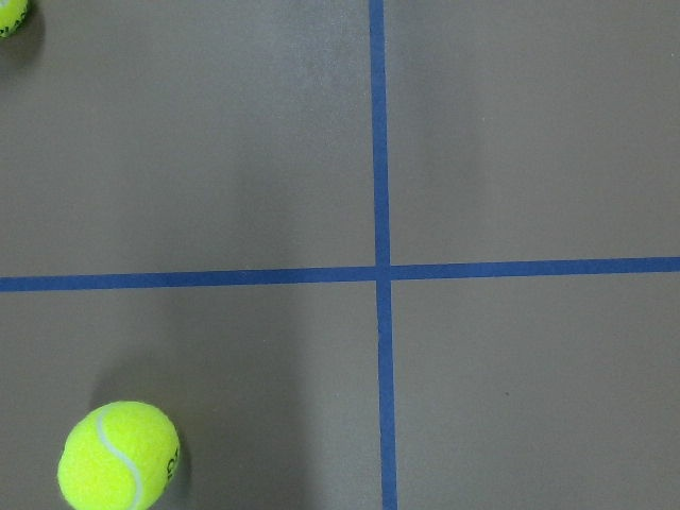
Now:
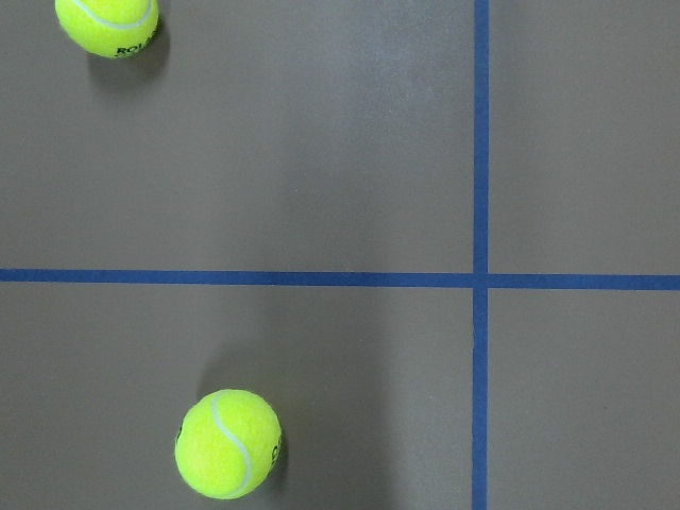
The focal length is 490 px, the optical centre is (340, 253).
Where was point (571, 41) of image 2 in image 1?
[464, 30]
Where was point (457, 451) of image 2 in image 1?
[366, 447]
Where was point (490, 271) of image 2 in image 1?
[392, 263]
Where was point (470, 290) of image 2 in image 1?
[373, 283]
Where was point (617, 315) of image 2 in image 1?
[516, 301]
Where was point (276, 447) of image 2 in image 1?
[173, 460]
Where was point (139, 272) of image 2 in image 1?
[19, 279]
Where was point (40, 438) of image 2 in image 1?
out of view
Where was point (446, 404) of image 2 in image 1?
[353, 400]
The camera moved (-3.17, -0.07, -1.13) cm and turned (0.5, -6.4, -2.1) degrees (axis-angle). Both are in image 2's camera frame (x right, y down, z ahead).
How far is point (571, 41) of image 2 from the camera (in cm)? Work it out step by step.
Same point in image 1: (464, 30)
Lens distortion: small
Corrected for the turn = (464, 30) rotated by (-0.5, 6.4, 2.1) degrees = (532, 33)
Shift in x = 532 - 571 = -39 px
Pixels from centre = 532 - 340 = 192 px
Depth = (focal length · move right - pixels from centre · move ahead) / shift = (490 · (-3.17) - 192 · (-1.13)) / (-39) = (-1553.3 - (-216.96)) / (-39) = -1336.34 / (-39) = 34.3 cm
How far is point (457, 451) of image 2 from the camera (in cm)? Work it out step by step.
Same point in image 1: (366, 447)
Lens distortion: small
Corrected for the turn = (366, 447) rotated by (-0.5, 6.4, 2.1) degrees = (414, 456)
Shift in x = 414 - 457 = -43 px
Pixels from centre = 414 - 340 = 74 px
Depth = (focal length · move right - pixels from centre · move ahead) / shift = (490 · (-3.17) - 74 · (-1.13)) / (-43) = (-1553.3 - (-83.62)) / (-43) = -1469.68 / (-43) = 34.2 cm
